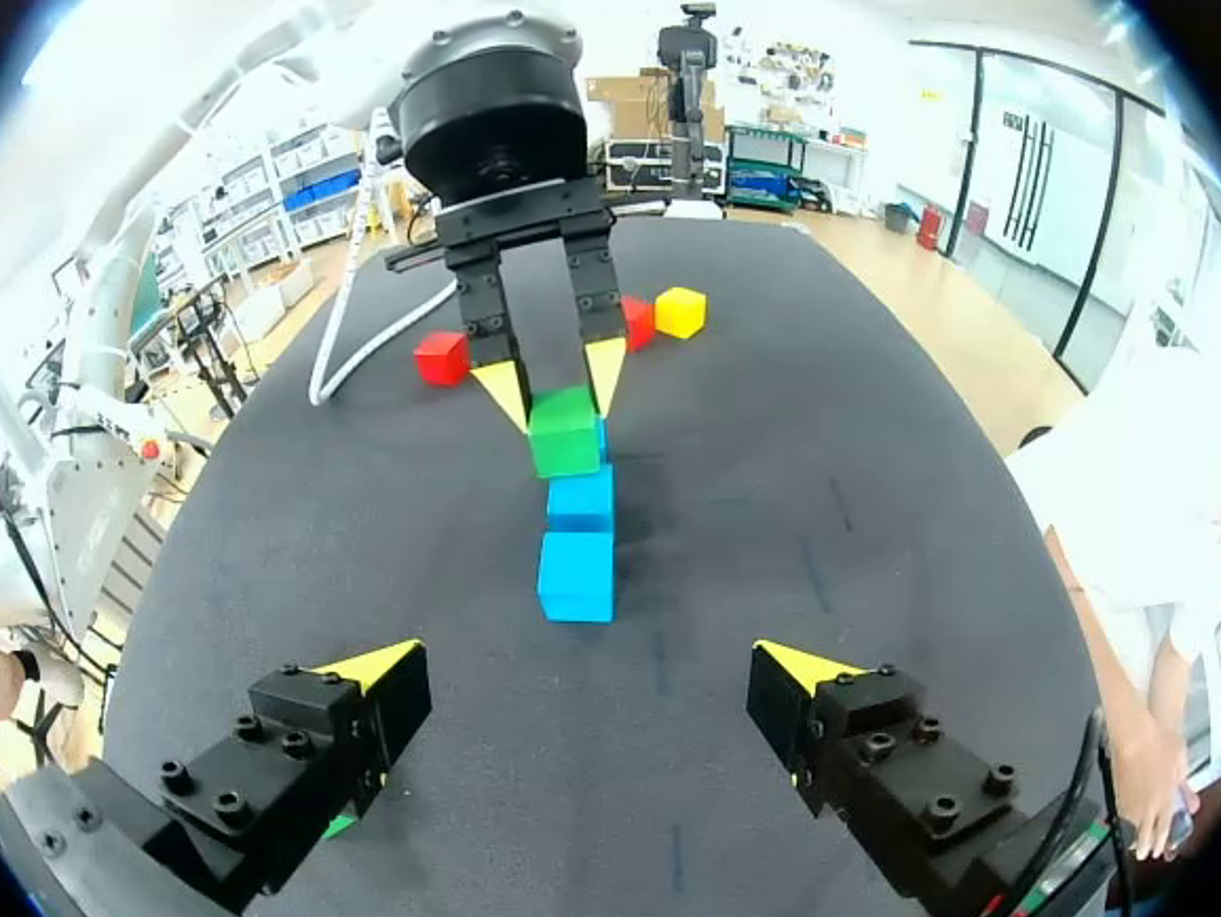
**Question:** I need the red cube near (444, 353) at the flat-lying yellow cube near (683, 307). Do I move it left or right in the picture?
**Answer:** Right.

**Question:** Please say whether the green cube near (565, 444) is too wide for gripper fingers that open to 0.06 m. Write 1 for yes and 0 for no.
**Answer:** 0

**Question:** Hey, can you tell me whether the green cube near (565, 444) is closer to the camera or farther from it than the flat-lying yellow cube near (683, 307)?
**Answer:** Closer.

